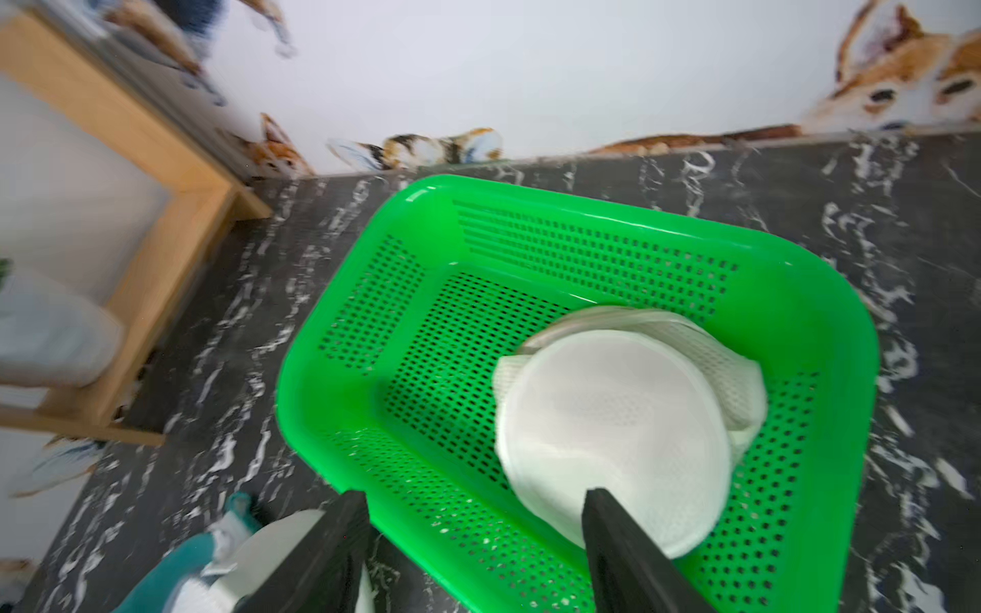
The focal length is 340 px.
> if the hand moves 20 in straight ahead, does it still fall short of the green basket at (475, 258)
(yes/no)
no
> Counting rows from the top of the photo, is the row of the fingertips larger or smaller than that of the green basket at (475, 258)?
larger
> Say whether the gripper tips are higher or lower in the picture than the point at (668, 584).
higher
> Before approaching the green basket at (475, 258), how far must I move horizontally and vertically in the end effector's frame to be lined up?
left 0.2 in, then down 1.6 in
